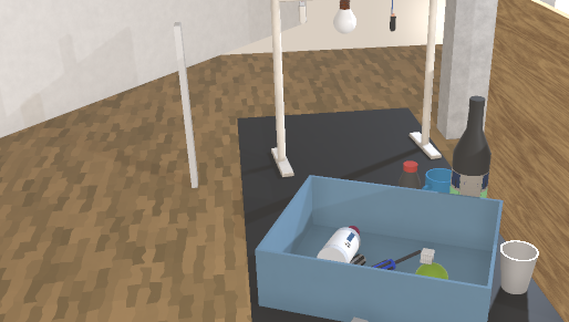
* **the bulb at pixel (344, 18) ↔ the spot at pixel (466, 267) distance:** 0.66 meters.
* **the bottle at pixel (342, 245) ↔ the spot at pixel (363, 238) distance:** 0.17 meters.
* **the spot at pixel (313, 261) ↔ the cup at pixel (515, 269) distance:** 0.37 meters.
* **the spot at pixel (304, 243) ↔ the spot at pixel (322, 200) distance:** 0.10 meters.
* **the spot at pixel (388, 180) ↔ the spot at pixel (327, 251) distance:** 0.47 meters.
